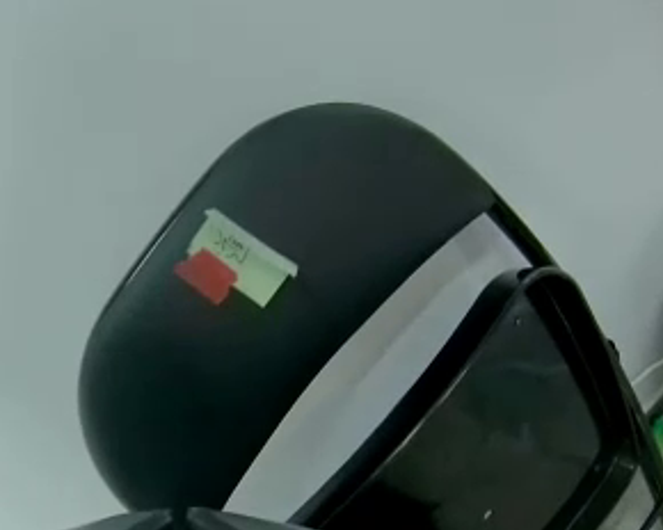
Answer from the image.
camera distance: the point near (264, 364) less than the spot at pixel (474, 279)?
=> Yes
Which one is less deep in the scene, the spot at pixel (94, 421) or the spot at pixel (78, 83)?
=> spot at pixel (94, 421)
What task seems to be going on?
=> Possibly handling the stuck-on notes
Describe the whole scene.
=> A large, dark, rounded object stands in front of a plain pale grey wall, with a pale yellow-green note and a small red note stuck to it. At the lower right is a glossy black framed part, with a pale strip showing between it and the rounded object. A bit of green and a pale cable show at the right edge.
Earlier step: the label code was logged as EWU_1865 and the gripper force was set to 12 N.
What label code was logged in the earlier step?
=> EWU_1865
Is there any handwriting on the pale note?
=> Yes, there are some dark handwritten marks on it.
